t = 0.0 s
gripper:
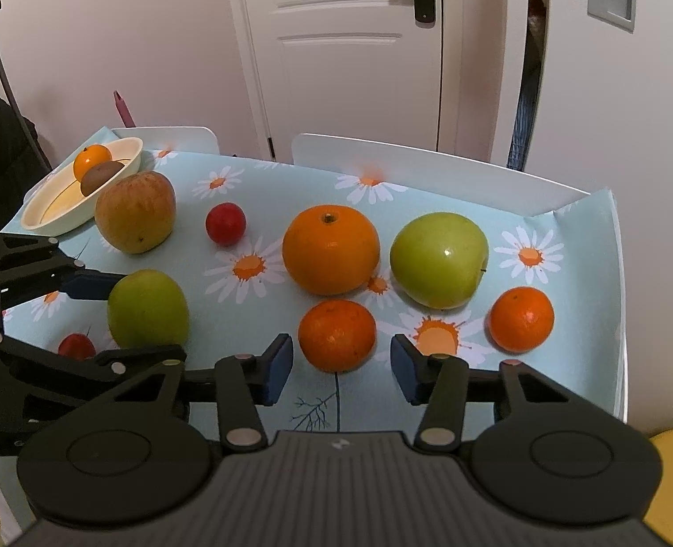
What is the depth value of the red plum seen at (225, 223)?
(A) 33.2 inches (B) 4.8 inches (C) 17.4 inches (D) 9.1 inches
(D)

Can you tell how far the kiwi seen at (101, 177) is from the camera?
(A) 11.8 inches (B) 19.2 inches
(A)

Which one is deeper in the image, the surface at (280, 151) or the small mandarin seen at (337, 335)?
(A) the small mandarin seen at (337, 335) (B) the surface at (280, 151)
(B)

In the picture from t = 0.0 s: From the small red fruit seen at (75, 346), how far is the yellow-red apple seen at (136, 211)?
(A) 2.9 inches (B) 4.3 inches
(B)

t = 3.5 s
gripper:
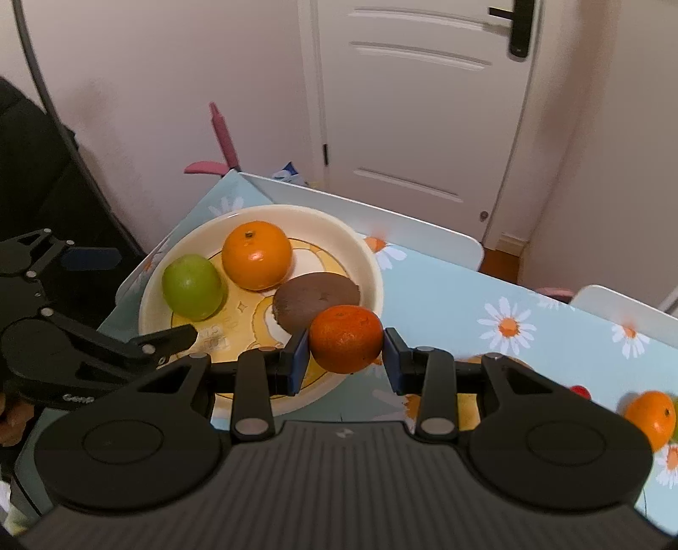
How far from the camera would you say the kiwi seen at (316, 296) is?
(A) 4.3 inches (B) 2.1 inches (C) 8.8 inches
(C)

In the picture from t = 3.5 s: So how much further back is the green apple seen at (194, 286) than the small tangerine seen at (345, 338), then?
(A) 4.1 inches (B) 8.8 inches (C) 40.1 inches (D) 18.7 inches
(A)

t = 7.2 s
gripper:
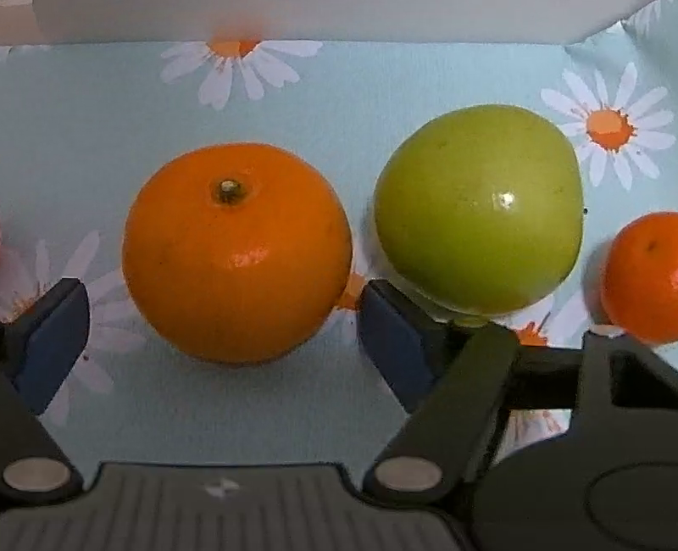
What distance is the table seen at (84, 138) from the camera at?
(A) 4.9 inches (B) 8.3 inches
(B)

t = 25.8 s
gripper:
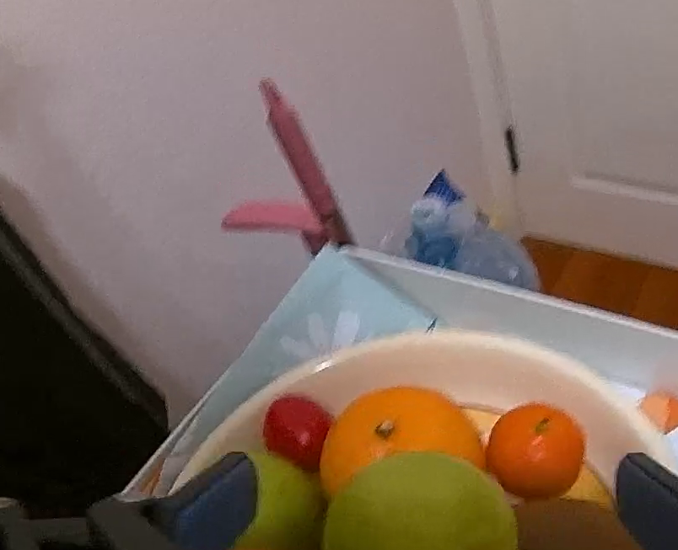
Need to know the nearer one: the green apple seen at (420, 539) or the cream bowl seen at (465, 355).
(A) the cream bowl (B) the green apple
(B)

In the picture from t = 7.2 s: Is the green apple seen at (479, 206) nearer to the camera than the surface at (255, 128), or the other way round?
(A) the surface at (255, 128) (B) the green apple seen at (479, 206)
(B)

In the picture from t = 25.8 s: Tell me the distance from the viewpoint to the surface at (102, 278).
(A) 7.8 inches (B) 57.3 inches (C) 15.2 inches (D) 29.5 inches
(D)

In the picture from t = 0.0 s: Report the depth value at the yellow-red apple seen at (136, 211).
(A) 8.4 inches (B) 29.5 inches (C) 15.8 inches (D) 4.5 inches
(A)

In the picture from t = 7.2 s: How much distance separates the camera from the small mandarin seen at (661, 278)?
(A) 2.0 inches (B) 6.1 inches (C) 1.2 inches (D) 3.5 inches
(B)

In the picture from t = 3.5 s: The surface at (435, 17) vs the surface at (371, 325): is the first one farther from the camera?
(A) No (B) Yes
(B)

